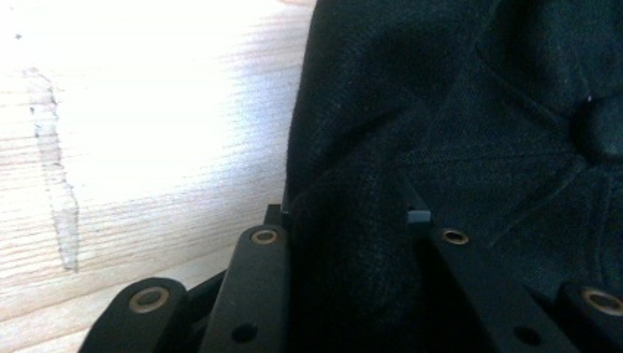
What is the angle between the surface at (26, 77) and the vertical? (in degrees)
90°
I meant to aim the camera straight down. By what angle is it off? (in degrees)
12°
